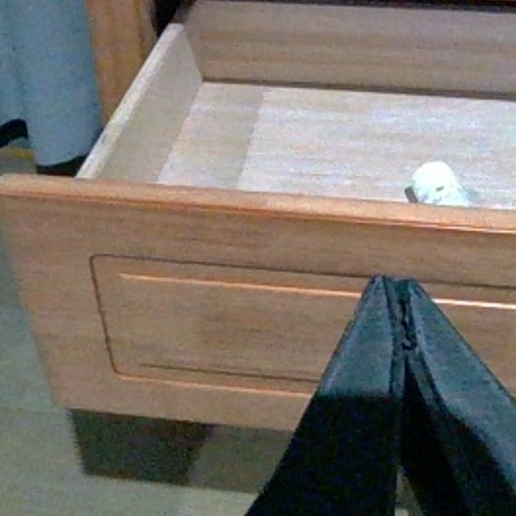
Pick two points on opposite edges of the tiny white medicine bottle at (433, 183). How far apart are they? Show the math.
Real size: about 3.3 cm
Edge pixels: (407, 183), (460, 183)
Size in pixels = 460 - 407 = 53 px
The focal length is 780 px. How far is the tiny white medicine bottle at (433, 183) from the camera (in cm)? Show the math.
Depth = focal length * real size / size in pixels = 780 * 3.3 / 53 = 48.6 cm
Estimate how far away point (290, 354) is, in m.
0.367
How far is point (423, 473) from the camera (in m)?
0.080
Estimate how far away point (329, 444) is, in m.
0.070
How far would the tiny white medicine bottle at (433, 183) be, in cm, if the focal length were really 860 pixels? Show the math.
Depth = focal length * real size / size in pixels = 860 * 3.3 / 53 = 53.5 cm
